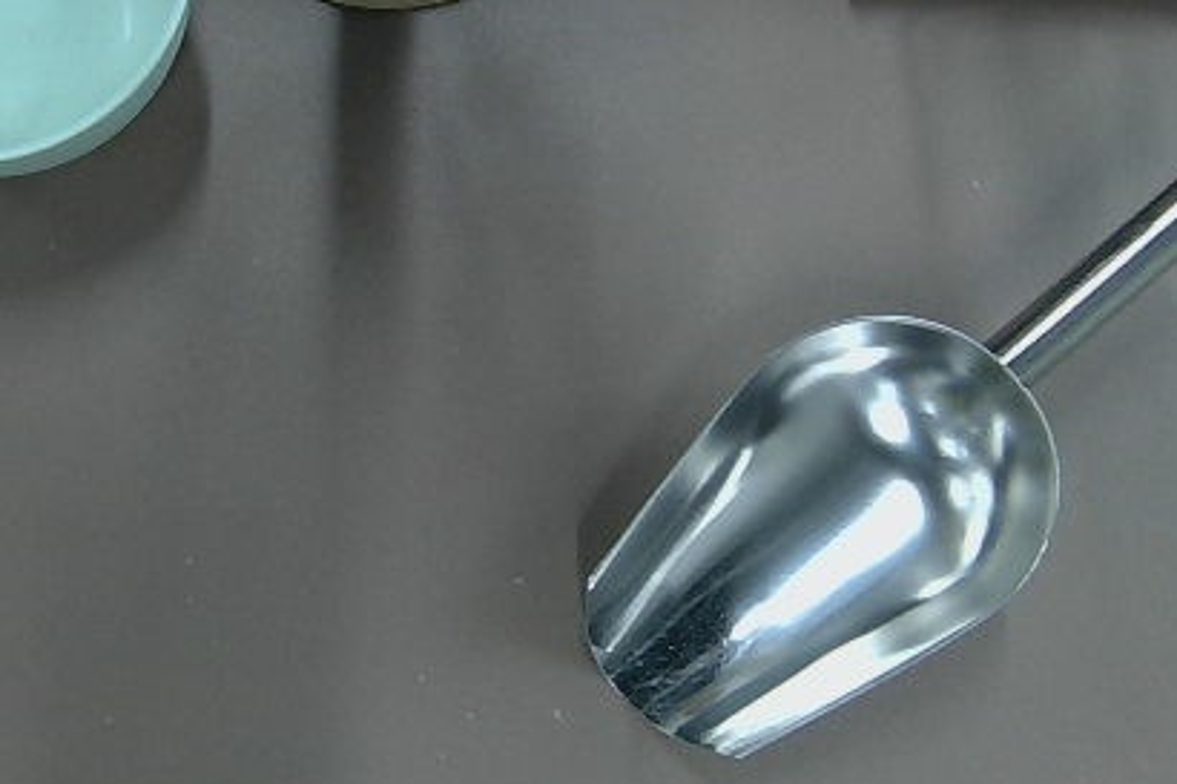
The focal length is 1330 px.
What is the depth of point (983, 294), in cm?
44.4
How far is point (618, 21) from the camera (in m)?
0.462
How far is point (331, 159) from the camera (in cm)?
45.3
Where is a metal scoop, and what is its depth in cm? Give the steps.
Pixel: (856, 512)
Opposite edges: (872, 320), (1020, 583)
Apparent span = √((1020 − 872)² + (583 − 320)²) = 302 px
Physical span ≈ 8.8 cm
Depth = focal length × physical span / apparent span = 1330 × 8.8 / 302 = 38.8 cm
